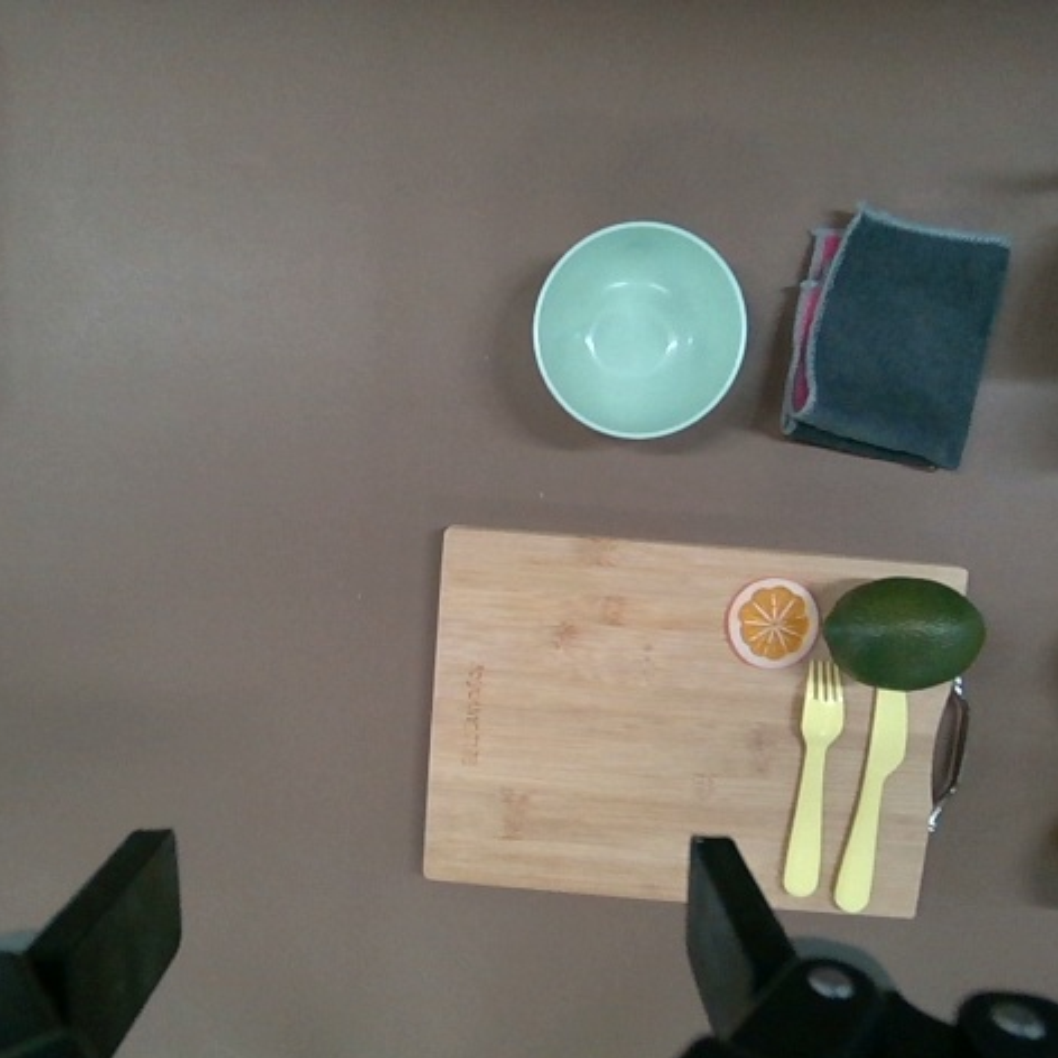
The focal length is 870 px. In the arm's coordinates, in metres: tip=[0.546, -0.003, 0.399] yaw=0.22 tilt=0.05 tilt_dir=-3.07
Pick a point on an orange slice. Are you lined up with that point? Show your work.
Orange slice: at (774, 617)
Where the gripper would land: (506, 568)
Offset right in the image ≈ 0.168 m
Offset up in the image ≈ -0.031 m
Image right, in the arm's axes = (cos(yaw), sin(yaw)) = (cos(0.22), sin(0.22)) = (0.976, 0.218)
Image up, in the arm's axes = (-sin(yaw), cos(yaw)) = (-0.218, 0.976)
Move = offset right × image right + offset up × image up = 0.168 × (0.976, 0.218) + (-0.031) × (-0.218, 0.976) = (0.171, 0.006) m
New position = tip + move = (0.546, -0.003) + (0.171, 0.006) = (0.717, 0.003) m
Distance to move = √(0.171² + 0.006²) = 0.171 m
Lined up (within 0.02 m)? 0.171 ≥ 0.02, so no
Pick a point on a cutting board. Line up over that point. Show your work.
Cutting board: at (606, 729)
Where the gripper would land: (506, 568)
Offset right in the image ≈ 0.064 m
Offset up in the image ≈ -0.107 m
Image right, in the arm's axes = (cos(yaw), sin(yaw)) = (cos(0.22), sin(0.22)) = (0.976, 0.218)
Image up, in the arm's axes = (-sin(yaw), cos(yaw)) = (-0.218, 0.976)
Move = offset right × image right + offset up × image up = 0.064 × (0.976, 0.218) + (-0.107) × (-0.218, 0.976) = (0.086, -0.090) m
New position = tip + move = (0.546, -0.003) + (0.086, -0.090) = (0.632, -0.093) m
Distance to move = √(0.086² + (-0.090)²) = 0.124 m
Lined up already (within 0.02 m)? 0.124 ≥ 0.02, so no
